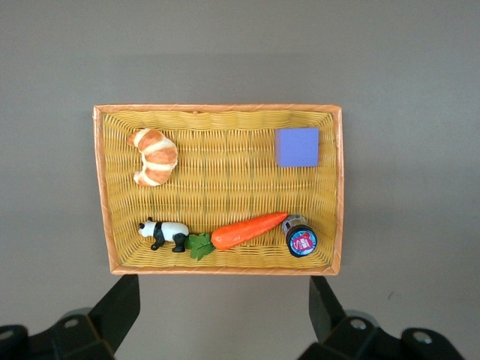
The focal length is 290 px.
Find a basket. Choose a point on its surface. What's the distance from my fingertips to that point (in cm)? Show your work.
Where the fingertips would meet: pixel (224, 293), depth ≈ 16.4 cm
Basket: pixel (227, 179), depth ≈ 53.0 cm
Ahead = object depth - fingertip depth = 53.0 - 16.4 = 36.6 cm
Right of the fingertips ≈ -1.7 cm
Down from the fingertips ≈ -6.9 cm
Distance = √(ahead² + right² + down²) = √(36.6² + (-1.7)² + (-6.9)²) = 37.3 cm
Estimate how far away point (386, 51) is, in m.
0.502
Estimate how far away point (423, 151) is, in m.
0.527
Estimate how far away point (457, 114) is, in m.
0.518
